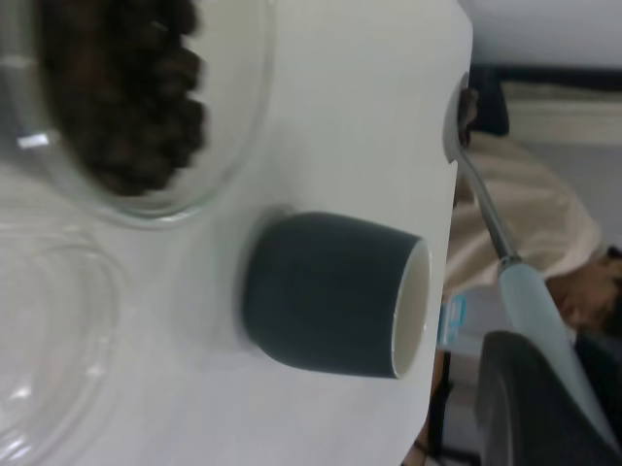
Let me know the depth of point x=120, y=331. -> 24.3cm
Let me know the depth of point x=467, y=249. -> 107.7cm
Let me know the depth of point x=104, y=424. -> 24.2cm
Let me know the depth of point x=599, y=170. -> 137.5cm
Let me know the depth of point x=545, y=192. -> 118.8cm
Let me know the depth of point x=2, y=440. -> 19.7cm
